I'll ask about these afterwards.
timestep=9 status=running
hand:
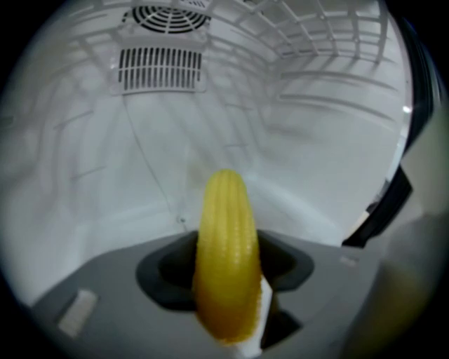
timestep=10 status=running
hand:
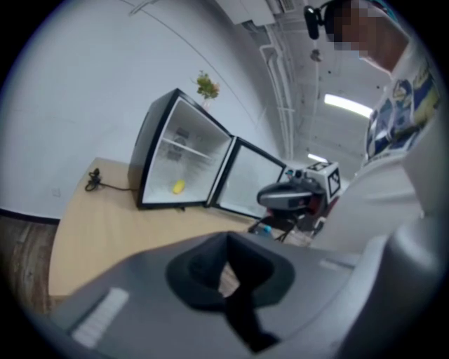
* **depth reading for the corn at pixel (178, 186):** 54 centimetres.
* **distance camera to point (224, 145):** 61 centimetres.
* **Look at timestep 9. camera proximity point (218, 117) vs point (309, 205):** Point (218, 117).
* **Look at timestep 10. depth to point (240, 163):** 62 centimetres.
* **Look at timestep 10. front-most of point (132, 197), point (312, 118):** Point (132, 197).
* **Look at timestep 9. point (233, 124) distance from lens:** 12 centimetres.
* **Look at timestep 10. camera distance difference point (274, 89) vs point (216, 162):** 89 centimetres.
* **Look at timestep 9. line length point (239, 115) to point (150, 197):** 14 centimetres.
